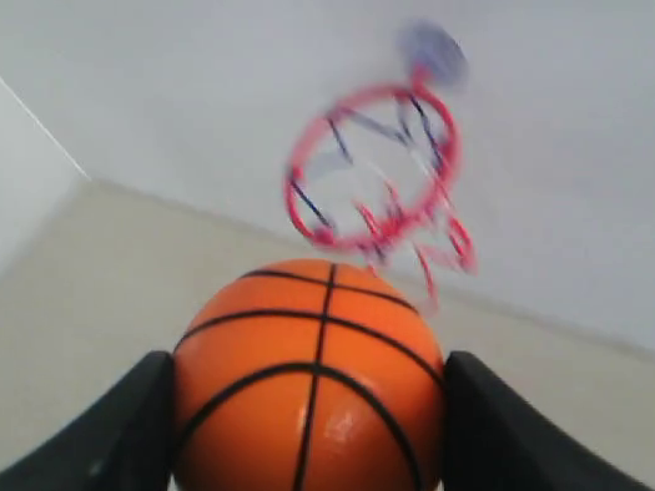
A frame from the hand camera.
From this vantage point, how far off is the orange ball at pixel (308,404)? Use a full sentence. The estimated depth of the orange ball at pixel (308,404) from the camera is 9.6 cm.
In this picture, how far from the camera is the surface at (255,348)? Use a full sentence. The surface at (255,348) appears at a camera distance of 10.3 cm.
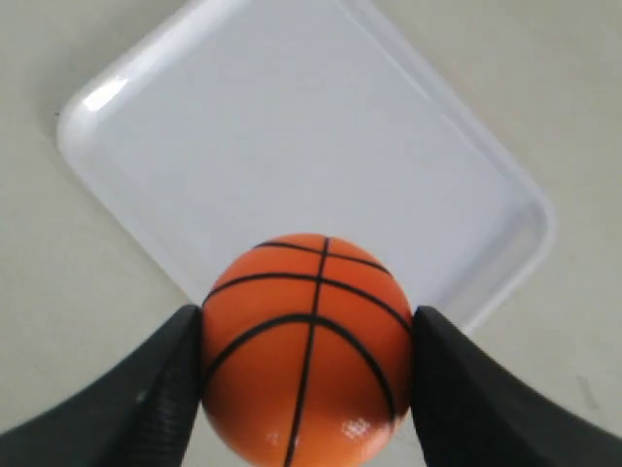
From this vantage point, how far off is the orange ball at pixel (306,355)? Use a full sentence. The estimated depth of the orange ball at pixel (306,355) from the camera is 9.4 cm.
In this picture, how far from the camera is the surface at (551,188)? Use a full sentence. The surface at (551,188) appears at a camera distance of 30.5 cm.
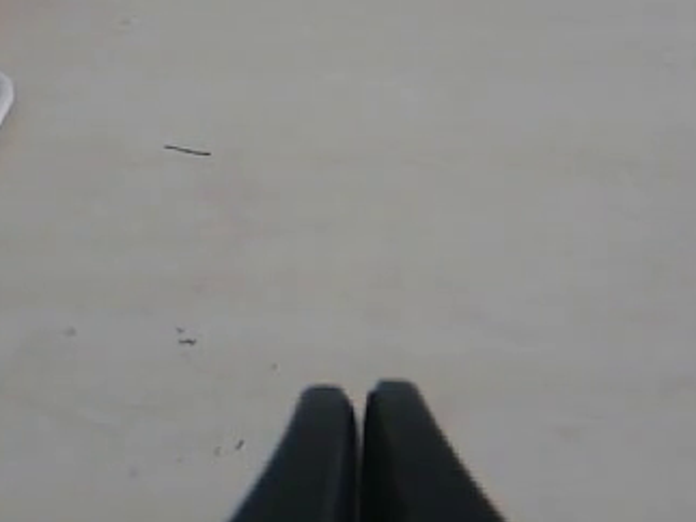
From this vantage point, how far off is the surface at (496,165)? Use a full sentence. The estimated depth of the surface at (496,165) from the camera is 45.9 cm.
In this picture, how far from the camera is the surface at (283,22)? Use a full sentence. The surface at (283,22) appears at a camera distance of 57.0 cm.
